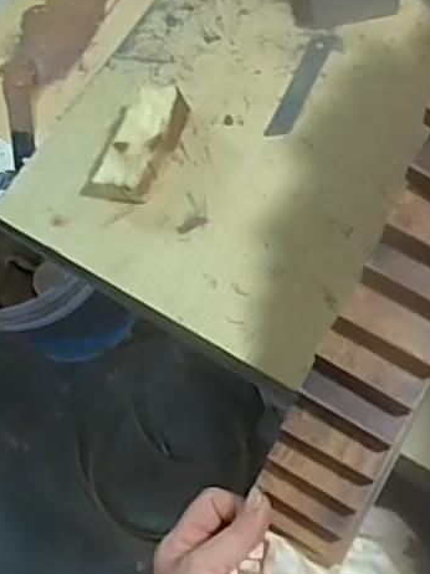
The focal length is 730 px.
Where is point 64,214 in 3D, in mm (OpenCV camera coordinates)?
(-110, -53, 544)

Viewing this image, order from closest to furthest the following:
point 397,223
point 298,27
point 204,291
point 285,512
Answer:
point 397,223 < point 285,512 < point 204,291 < point 298,27

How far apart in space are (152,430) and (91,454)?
4.68 inches

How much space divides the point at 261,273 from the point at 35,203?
0.584 feet

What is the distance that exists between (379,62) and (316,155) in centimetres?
9.5

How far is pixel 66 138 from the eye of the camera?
576 millimetres

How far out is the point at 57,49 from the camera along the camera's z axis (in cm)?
61.4

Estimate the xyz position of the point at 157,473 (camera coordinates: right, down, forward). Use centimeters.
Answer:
(-10.5, 34.3, 135.8)

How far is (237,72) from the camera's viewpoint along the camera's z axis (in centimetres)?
57.1

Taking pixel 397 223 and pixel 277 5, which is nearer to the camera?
pixel 397 223

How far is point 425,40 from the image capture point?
0.562m

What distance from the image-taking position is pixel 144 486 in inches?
53.17

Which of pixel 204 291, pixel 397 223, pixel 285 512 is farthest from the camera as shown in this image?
pixel 204 291

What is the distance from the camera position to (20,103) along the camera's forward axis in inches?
23.54

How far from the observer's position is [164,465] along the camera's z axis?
1.362 meters

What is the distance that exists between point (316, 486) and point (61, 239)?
0.832 feet

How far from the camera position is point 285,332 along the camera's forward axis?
49.5 centimetres

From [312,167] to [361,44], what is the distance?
0.382 ft

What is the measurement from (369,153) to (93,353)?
2.860 ft

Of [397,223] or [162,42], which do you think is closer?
[397,223]

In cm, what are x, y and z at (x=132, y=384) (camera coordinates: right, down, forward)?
(-15.5, 18.5, 140.3)

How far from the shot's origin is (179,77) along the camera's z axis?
57.2 cm

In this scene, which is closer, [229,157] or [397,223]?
[397,223]
